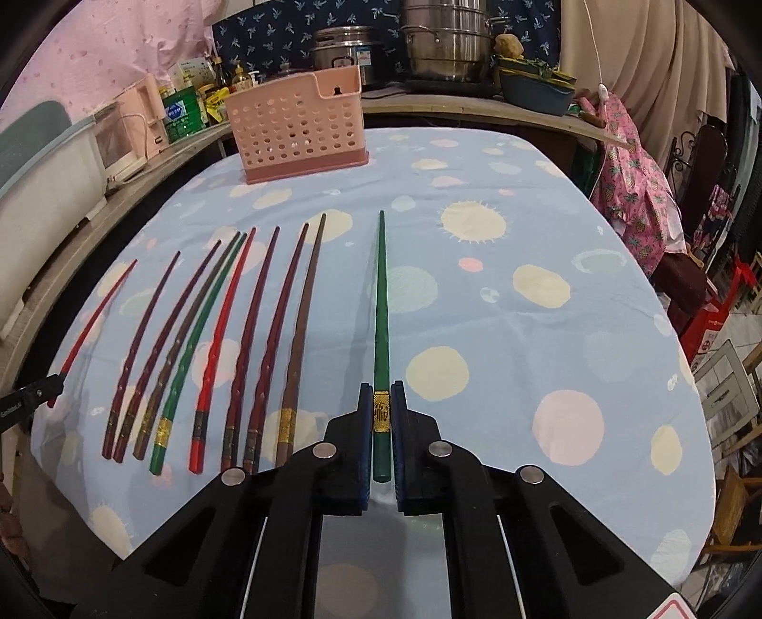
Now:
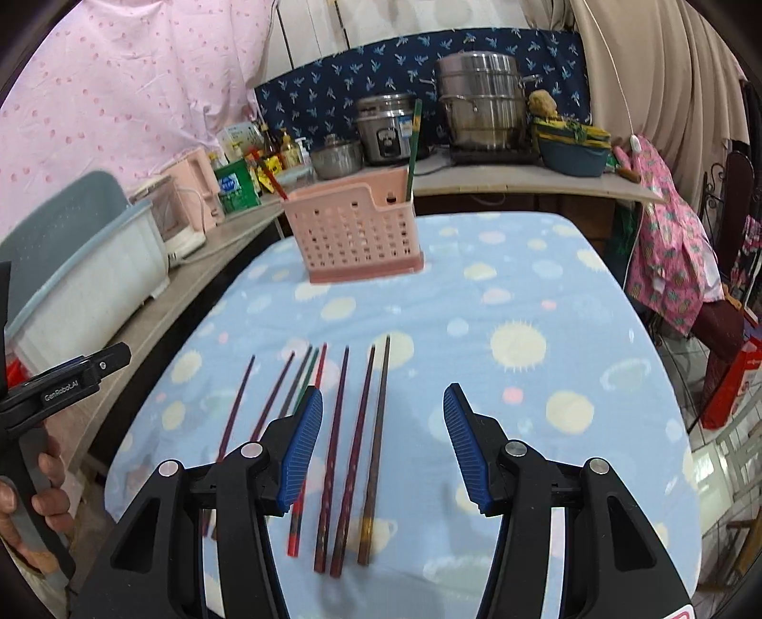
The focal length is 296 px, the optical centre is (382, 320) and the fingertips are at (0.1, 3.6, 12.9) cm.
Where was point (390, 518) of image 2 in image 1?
[318, 410]
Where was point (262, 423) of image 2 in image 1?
[176, 313]
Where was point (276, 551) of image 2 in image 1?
[175, 466]
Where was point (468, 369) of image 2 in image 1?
[416, 238]
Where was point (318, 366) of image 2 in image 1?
[244, 249]
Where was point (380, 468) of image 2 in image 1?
[306, 342]
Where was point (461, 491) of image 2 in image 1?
[410, 368]
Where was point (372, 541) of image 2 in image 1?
[294, 442]
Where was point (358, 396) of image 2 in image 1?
[284, 270]
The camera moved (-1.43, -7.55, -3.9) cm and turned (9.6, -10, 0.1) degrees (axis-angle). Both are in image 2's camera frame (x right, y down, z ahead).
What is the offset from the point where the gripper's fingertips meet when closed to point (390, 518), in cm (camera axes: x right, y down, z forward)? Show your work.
Match in image 1: (318, 410)
Lens distortion: too large to triangulate
Depth by eye: about 18.6 cm
Right of the camera: about 0.6 cm
Down from the camera: about 14.9 cm
Offset = (right, down, depth) - fingertips = (0.6, 14.9, 18.6) - (0.1, 3.6, 12.9) = (0.5, 11.3, 5.7) cm
Between the fingers? no
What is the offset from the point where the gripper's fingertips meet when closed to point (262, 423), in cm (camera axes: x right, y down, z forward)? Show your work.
Match in image 1: (176, 313)
Lens distortion: too large to triangulate
Depth by eye: about 27.7 cm
Right of the camera: about -12.6 cm
Down from the camera: about 10.8 cm
Offset = (right, down, depth) - fingertips = (-12.6, 10.8, 27.7) - (0.1, 3.6, 12.9) = (-12.7, 7.2, 14.8) cm
Between the fingers? no
